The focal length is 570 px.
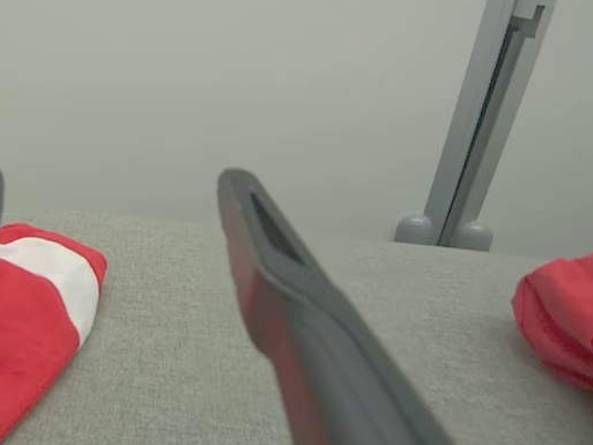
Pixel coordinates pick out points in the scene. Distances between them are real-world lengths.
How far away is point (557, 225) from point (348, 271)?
48.3 centimetres

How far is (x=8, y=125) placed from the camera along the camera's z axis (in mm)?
660

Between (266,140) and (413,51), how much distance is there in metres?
0.190

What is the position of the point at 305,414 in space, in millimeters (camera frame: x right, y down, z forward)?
(1, 23, 75)

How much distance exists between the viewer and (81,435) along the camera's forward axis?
0.245 metres

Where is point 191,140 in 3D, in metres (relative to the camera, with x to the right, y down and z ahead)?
(-0.125, -0.100, 0.699)

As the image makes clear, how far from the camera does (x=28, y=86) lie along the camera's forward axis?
638 mm

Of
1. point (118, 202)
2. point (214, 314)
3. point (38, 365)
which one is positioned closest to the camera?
point (38, 365)

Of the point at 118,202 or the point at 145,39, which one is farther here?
the point at 118,202

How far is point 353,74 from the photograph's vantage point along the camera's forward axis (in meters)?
0.681

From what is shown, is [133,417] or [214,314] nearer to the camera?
[133,417]

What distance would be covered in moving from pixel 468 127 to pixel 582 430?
47.2 centimetres

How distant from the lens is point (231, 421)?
0.272m

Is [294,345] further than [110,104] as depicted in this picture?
No

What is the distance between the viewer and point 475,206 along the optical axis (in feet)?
2.585

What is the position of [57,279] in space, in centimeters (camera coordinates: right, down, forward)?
(-12.0, 3.1, 28.0)

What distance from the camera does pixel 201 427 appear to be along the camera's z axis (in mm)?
266

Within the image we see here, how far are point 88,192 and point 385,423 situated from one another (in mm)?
710

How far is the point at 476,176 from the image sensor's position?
2.521 feet

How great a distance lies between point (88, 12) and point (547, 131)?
1.788ft

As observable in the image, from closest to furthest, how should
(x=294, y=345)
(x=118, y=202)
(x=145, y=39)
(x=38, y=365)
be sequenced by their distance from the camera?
(x=294, y=345), (x=38, y=365), (x=145, y=39), (x=118, y=202)

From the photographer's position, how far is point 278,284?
0.272 feet

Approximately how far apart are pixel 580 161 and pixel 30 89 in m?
0.658
